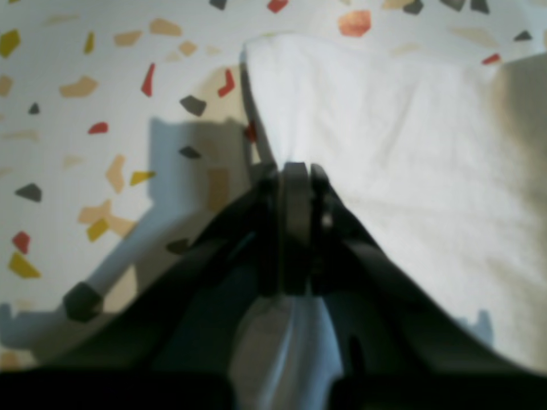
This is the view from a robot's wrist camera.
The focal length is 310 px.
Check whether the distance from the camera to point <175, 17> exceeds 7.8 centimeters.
yes
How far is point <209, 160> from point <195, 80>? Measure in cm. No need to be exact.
about 3 centimeters
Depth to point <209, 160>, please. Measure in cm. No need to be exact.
about 12 centimeters
